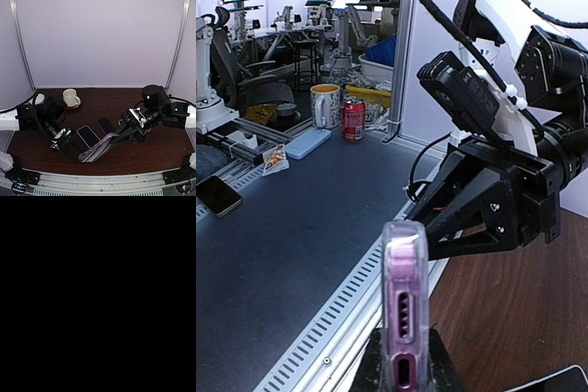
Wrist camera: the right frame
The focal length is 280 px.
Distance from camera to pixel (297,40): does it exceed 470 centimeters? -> no
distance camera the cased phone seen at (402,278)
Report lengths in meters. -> Its depth is about 0.059 meters.
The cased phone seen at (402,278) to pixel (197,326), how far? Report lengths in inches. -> It comes to 16.8 inches.
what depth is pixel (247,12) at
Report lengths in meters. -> Somewhere near 2.405 meters.
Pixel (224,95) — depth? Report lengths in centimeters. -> 162.0 centimeters.
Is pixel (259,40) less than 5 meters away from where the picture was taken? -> yes
